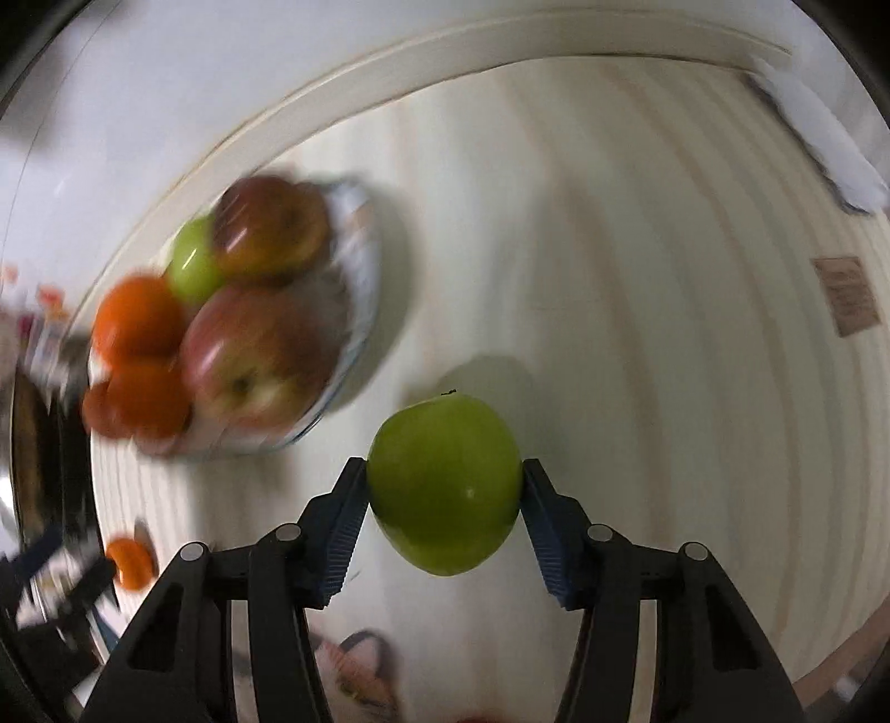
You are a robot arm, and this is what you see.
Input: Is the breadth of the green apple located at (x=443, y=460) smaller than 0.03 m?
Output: no
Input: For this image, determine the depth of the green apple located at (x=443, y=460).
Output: 0.092 m
